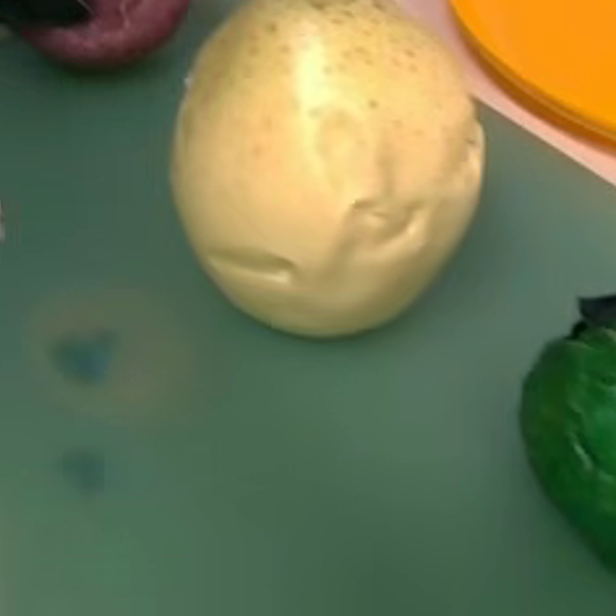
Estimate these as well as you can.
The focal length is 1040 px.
the pear at <327, 142>, width
In cm, please. Answer in a sentence.
Answer: The true width of the pear at <327, 142> is 7cm.
Find the depth of the pear at <327, 142>. In cm, please. Answer in a sentence.
Answer: From the lens, the pear at <327, 142> is about 21cm away.
